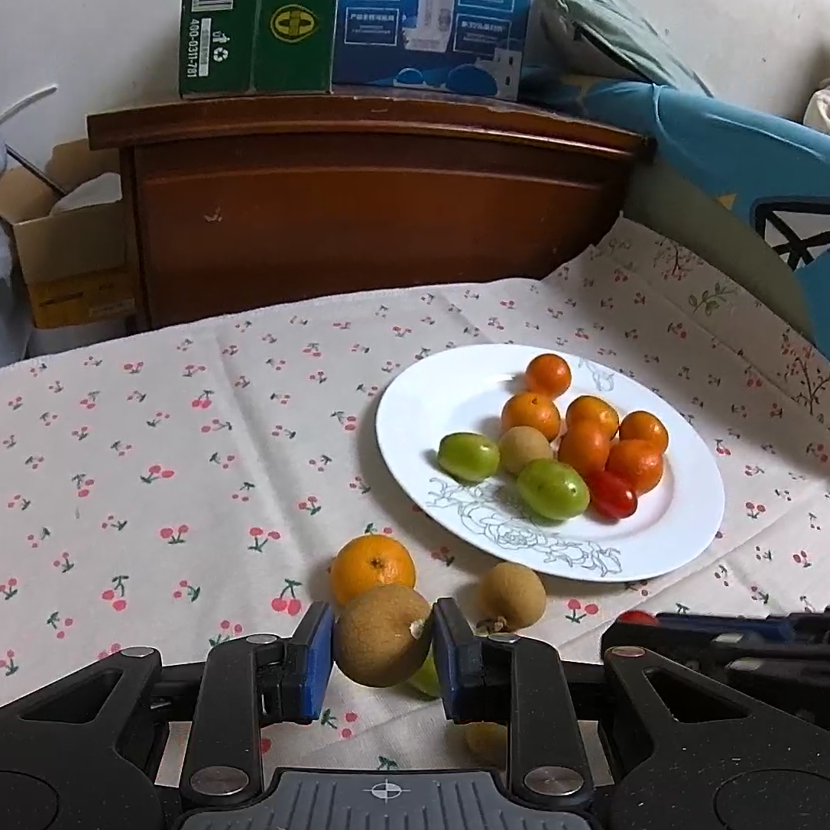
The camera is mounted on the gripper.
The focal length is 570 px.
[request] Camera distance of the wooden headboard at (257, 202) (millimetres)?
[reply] The camera sees the wooden headboard at (257, 202) at a depth of 408 millimetres.
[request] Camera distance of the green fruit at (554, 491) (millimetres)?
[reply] The camera sees the green fruit at (554, 491) at a depth of 264 millimetres.
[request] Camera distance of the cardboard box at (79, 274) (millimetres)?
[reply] The camera sees the cardboard box at (79, 274) at a depth of 512 millimetres.
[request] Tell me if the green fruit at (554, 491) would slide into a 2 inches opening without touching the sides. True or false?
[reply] True.
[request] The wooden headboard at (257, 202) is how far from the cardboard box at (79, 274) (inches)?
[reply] The estimated distance from the wooden headboard at (257, 202) to the cardboard box at (79, 274) is 9.7 inches.
